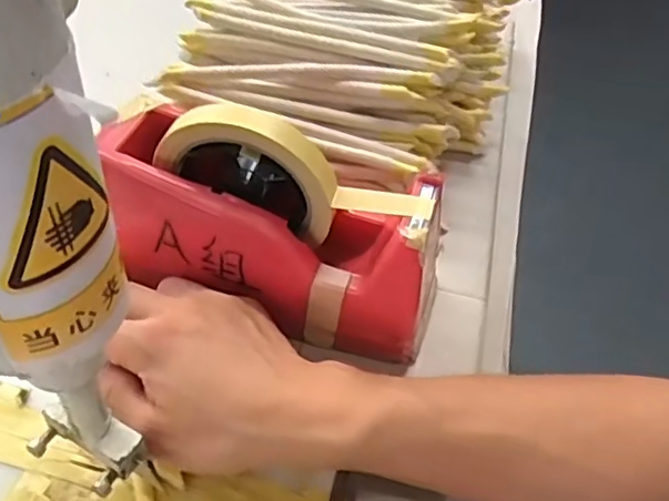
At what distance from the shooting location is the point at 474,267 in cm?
43.7

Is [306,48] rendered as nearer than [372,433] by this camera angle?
No

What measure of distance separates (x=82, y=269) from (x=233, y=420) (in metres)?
0.132

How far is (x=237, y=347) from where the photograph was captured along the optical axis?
0.323 meters

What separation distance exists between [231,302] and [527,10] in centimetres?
53.6

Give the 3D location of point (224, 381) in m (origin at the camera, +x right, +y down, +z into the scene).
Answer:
(-0.051, 0.061, 0.306)

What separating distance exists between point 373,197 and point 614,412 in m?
0.158

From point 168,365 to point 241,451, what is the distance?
0.171 feet

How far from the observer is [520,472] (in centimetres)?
31.9

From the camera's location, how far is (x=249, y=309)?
35.1cm

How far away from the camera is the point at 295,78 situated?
0.438m

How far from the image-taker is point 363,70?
42.8 cm

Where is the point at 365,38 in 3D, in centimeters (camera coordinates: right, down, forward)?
(2.0, -14.0, 43.7)

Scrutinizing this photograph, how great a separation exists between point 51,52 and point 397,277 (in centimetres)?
21.9

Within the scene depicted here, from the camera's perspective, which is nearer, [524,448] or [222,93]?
[524,448]

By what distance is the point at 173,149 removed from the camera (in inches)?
13.69

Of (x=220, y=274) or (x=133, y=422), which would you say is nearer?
(x=133, y=422)

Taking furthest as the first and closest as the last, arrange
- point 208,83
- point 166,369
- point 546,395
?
point 208,83 → point 546,395 → point 166,369

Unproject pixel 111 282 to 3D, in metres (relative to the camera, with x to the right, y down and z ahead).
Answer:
(-0.071, 0.010, 0.209)

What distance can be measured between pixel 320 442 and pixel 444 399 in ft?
0.215

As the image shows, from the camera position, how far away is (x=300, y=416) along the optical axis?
0.306m

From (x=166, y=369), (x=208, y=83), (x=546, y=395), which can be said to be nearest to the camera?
(x=166, y=369)

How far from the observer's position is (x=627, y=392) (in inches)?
13.35
